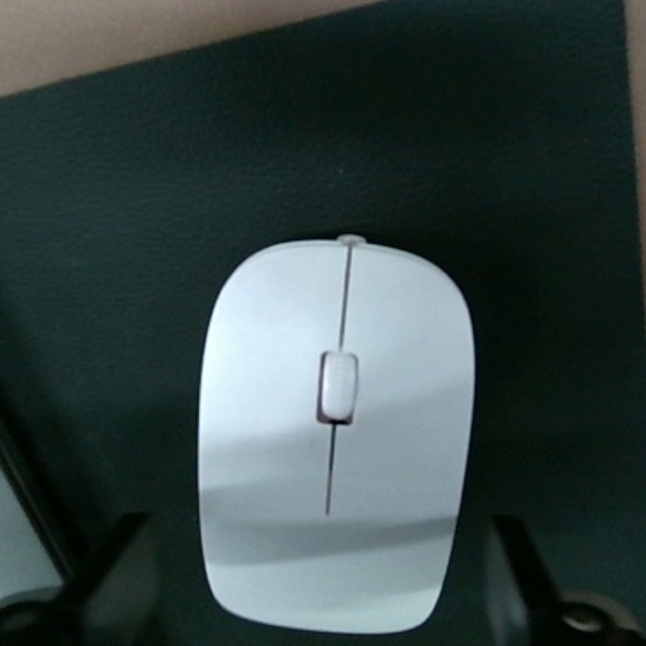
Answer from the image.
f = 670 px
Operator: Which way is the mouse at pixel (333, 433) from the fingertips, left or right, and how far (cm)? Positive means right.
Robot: +0.3
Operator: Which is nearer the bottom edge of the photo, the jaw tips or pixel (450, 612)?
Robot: pixel (450, 612)
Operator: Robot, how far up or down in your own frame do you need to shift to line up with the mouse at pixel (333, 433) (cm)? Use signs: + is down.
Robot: -2.9
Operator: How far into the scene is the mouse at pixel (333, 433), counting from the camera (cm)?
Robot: 15.3
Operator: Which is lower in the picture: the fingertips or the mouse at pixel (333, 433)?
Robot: the fingertips
